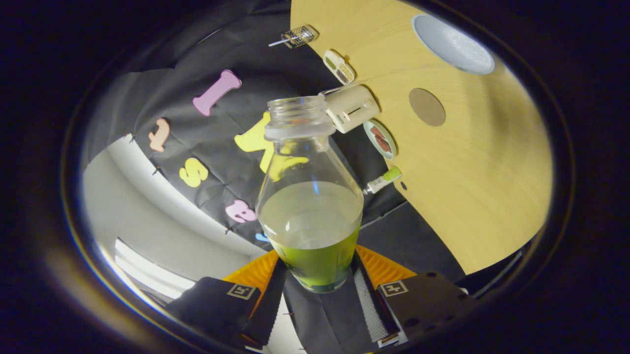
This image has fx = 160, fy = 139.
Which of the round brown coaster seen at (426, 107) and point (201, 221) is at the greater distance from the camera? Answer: Point (201, 221)
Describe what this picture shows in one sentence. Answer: A fisheye view shows a gripper with orange fingers at a clear bottle of green liquid, with colourful letters on black cloth to the left and small items on and beside a tan surface to the right.
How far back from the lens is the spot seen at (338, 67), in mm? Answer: 424 mm
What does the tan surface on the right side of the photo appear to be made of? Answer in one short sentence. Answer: It appears to be made of wood.
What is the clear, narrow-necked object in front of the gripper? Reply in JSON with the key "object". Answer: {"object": "bottle"}
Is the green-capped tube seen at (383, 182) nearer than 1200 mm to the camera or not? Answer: Yep
